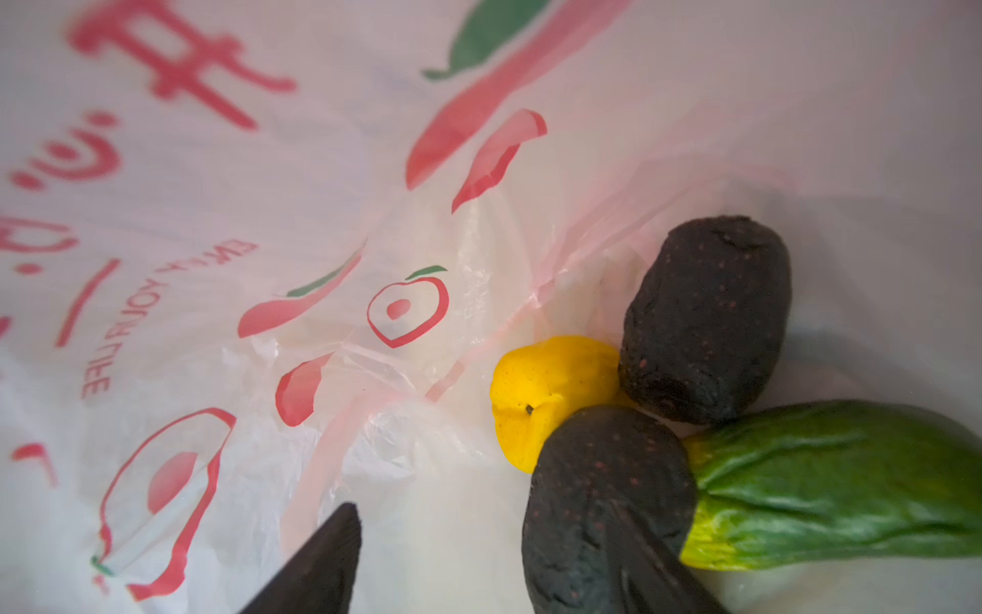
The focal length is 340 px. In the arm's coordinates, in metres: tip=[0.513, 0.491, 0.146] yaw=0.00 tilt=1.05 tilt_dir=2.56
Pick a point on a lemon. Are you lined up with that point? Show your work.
Lemon: at (541, 393)
Where the gripper would land if lowered vertically: (591, 478)
Error right in the image ≈ -0.047 m
Error up in the image ≈ 0.019 m
Image right, in the arm's axes = (cos(yaw), sin(yaw)) = (cos(0.00), sin(0.00)) = (1.000, 0.000)
Image up, in the arm's axes = (-sin(yaw), cos(yaw)) = (0.000, 1.000)
Move = error right × image right + error up × image up = -0.047 × (1.000, 0.000) + 0.019 × (0.000, 1.000) = (-0.047, 0.019) m
New position = tip + move = (0.513, 0.491) + (-0.047, 0.019) = (0.466, 0.510) m
Distance to move = √((-0.047)² + 0.019²) = 0.051 m
Lined up (within 0.02 m)? 0.051 ≥ 0.02, so no
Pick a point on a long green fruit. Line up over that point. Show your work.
Long green fruit: at (828, 477)
Where the gripper would land if lowered vertically: (591, 478)
Error right in the image ≈ 0.050 m
Error up in the image ≈ 0.005 m
Image right, in the arm's axes = (cos(yaw), sin(yaw)) = (cos(0.00), sin(0.00)) = (1.000, 0.000)
Image up, in the arm's axes = (-sin(yaw), cos(yaw)) = (0.000, 1.000)
Move = error right × image right + error up × image up = 0.050 × (1.000, 0.000) + 0.005 × (0.000, 1.000) = (0.050, 0.005) m
New position = tip + move = (0.513, 0.491) + (0.050, 0.005) = (0.563, 0.496) m
Distance to move = √(0.050² + 0.005²) = 0.050 m
Already lined up (within 0.02 m)? 0.050 ≥ 0.02, so no
